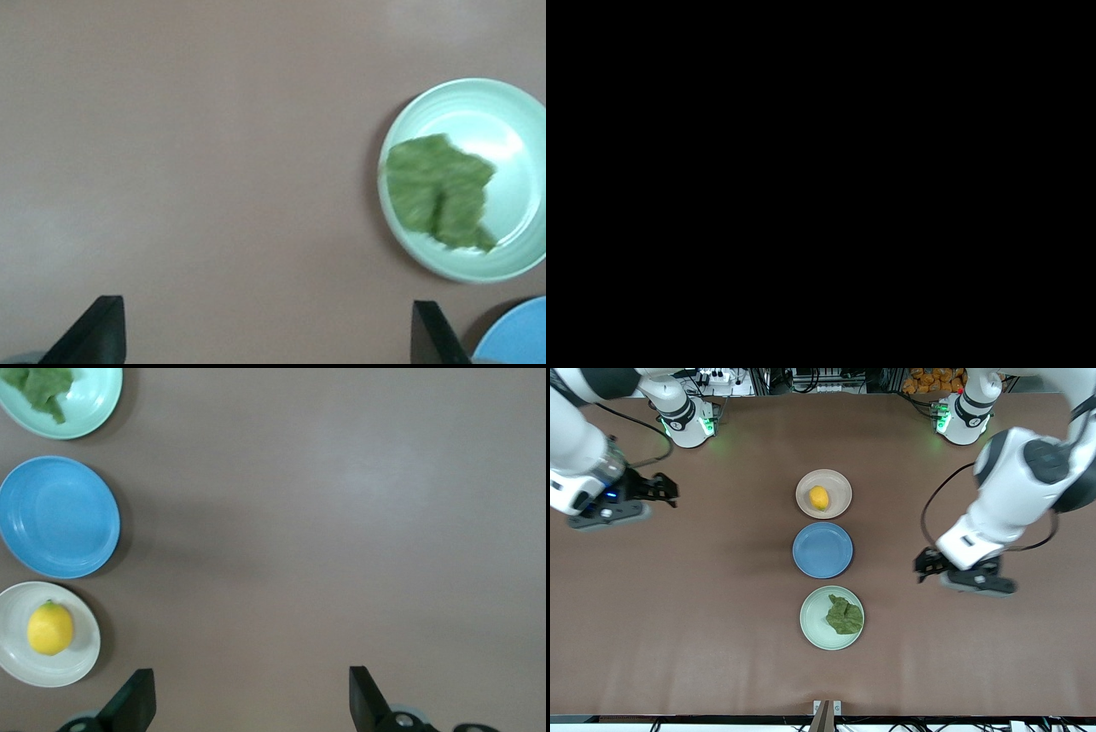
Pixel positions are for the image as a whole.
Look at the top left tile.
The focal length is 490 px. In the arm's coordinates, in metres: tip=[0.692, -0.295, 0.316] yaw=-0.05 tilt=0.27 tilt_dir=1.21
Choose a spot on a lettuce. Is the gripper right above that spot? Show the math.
Lettuce: pixel (441, 193)
Spot straight below the gripper: (264, 256)
Gap right in the picture: about 0.172 m
Gap up in the picture: about 0.057 m
Picture right, in the arm's axes = (cos(yaw), sin(yaw)) = (cos(-0.05), sin(-0.05)) = (0.999, -0.050)
Picture up, in the arm's axes = (-sin(yaw), cos(yaw)) = (0.050, 0.999)
Move = gap right * picture right + gap up * picture up = 0.172 * (0.999, -0.050) + 0.057 * (0.050, 0.999) = (0.175, 0.048) m
Goal = tip + move = (0.692, -0.295) + (0.175, 0.048) = (0.867, -0.247) m
Distance to move = sqrt(0.175^2 + 0.048^2) = 0.181 m
Lined up (within 0.02 m)? 0.181 >= 0.02, so no
